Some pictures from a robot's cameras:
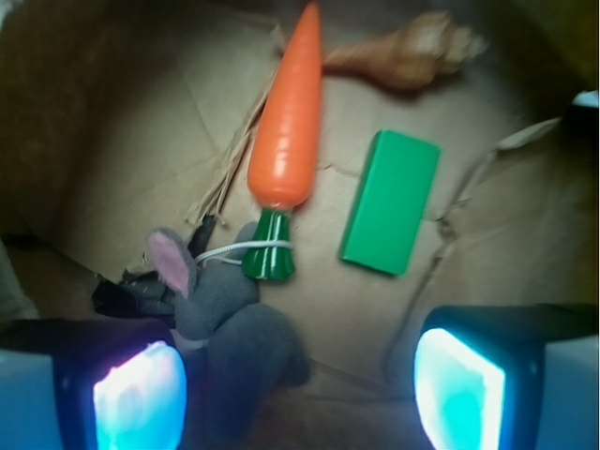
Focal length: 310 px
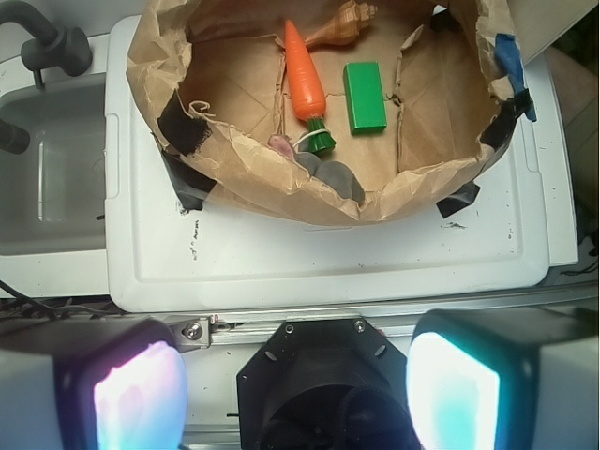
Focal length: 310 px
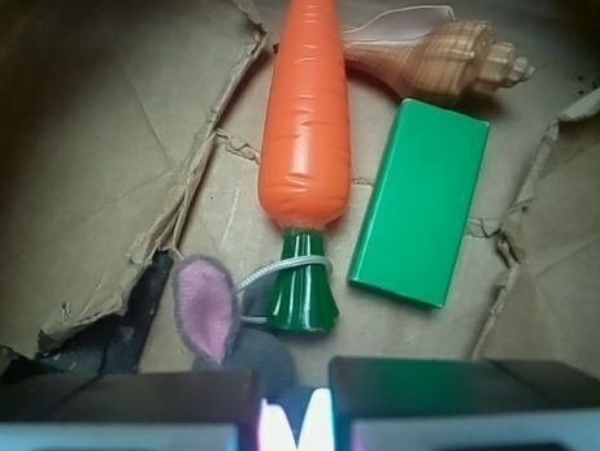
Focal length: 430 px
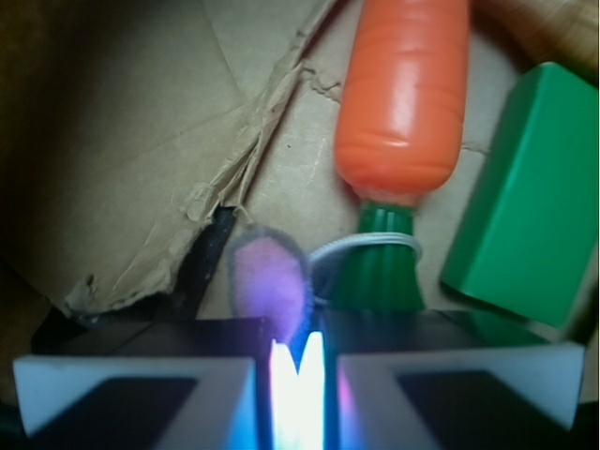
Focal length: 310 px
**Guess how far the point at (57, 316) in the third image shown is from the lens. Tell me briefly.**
Around 115 millimeters.

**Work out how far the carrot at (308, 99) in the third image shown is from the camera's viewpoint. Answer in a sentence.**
I'd say 135 millimeters.

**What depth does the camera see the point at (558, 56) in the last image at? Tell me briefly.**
Looks like 72 millimeters.

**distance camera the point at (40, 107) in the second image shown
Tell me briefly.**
Approximately 321 millimeters.

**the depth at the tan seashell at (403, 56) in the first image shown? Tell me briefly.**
Maybe 135 millimeters.

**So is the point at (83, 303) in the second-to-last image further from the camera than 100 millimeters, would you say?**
yes

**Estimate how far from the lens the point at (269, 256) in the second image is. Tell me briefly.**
Depth: 281 millimeters.

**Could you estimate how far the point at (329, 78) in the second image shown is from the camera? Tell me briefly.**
Approximately 289 millimeters.

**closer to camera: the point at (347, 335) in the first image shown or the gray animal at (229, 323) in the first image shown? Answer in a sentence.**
That's the gray animal at (229, 323) in the first image shown.

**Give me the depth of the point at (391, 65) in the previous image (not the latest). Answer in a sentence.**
It's 149 millimeters away.

